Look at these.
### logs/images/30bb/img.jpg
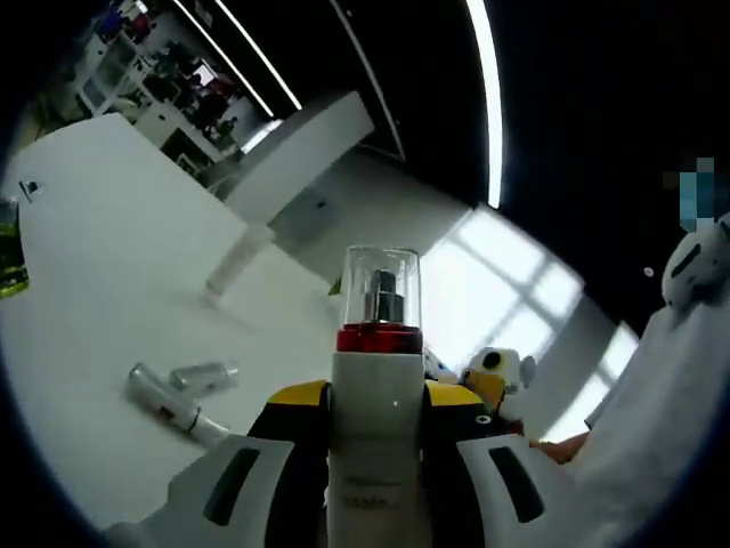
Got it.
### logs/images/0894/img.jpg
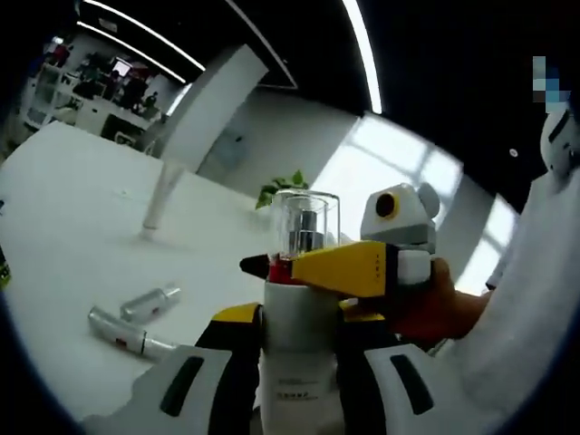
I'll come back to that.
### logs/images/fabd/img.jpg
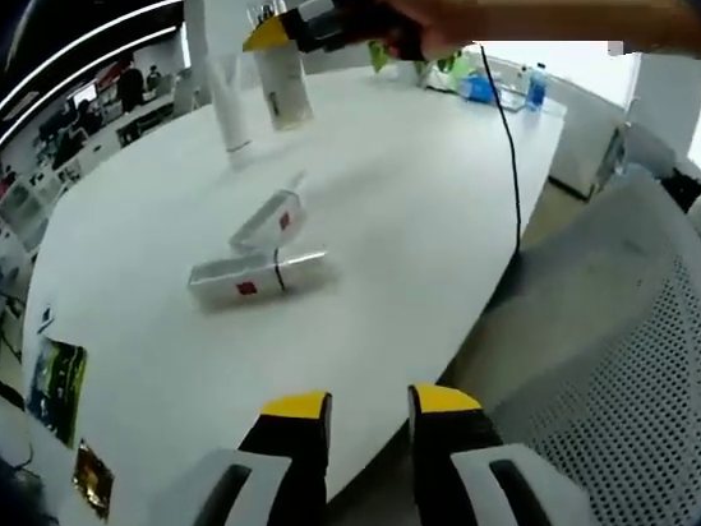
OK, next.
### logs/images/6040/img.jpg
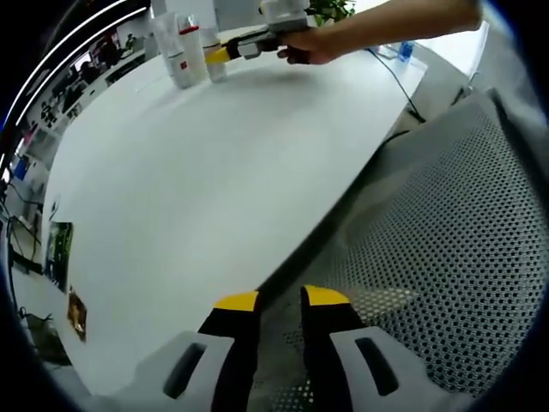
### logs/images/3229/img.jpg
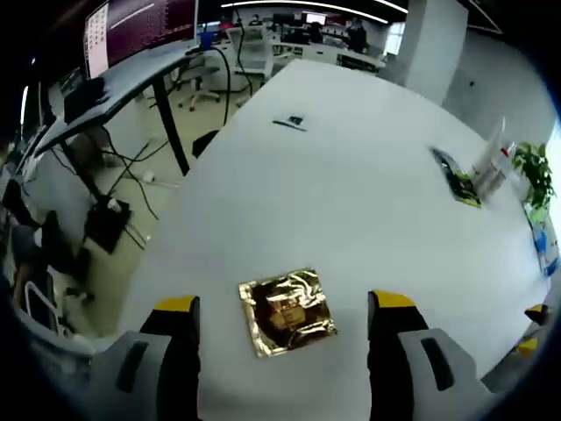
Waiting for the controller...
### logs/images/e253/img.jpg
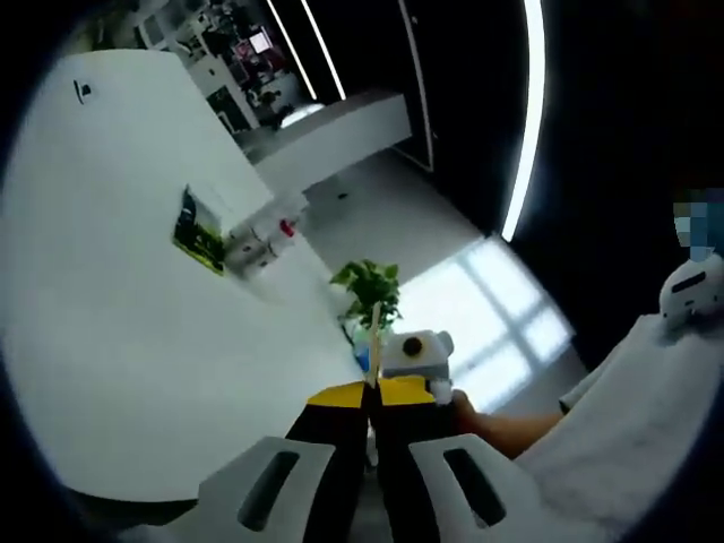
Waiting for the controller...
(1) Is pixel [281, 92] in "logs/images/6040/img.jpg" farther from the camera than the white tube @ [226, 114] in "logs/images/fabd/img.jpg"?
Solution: No
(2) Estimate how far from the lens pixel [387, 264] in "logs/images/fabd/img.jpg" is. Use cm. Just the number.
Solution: 23.6
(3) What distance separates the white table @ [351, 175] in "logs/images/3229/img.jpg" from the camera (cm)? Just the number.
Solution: 21.8
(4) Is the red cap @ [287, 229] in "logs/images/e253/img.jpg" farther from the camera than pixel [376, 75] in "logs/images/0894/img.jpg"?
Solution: No
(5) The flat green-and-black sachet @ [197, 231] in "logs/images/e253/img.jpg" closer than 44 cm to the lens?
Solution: Yes
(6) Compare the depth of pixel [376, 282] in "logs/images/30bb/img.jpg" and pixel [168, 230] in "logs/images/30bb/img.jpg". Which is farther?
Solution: pixel [168, 230] in "logs/images/30bb/img.jpg"
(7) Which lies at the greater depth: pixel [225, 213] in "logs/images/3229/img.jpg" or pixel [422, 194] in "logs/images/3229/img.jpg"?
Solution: pixel [422, 194] in "logs/images/3229/img.jpg"
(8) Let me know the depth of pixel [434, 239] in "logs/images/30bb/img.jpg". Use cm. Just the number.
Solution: 284.1
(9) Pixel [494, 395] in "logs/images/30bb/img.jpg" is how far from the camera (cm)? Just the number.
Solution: 21.4
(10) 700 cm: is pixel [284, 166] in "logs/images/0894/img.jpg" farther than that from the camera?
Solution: No
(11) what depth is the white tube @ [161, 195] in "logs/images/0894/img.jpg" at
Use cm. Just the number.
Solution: 32.0
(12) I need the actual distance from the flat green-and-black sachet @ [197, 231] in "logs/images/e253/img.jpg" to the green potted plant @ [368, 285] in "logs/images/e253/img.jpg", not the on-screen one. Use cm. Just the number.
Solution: 87.5
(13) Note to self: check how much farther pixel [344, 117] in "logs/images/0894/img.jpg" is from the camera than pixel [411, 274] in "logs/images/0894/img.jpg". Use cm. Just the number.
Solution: 259.7
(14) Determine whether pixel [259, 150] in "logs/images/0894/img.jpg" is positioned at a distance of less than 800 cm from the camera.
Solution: Yes
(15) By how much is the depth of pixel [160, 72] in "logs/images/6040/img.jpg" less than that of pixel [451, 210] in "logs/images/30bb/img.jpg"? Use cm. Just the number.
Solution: 256.7
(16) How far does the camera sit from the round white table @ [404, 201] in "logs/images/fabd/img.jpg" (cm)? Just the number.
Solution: 30.1
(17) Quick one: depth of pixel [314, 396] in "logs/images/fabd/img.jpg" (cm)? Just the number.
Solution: 9.9
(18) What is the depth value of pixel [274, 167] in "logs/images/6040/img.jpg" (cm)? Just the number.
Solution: 18.1
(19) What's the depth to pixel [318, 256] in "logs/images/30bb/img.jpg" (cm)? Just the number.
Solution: 318.8
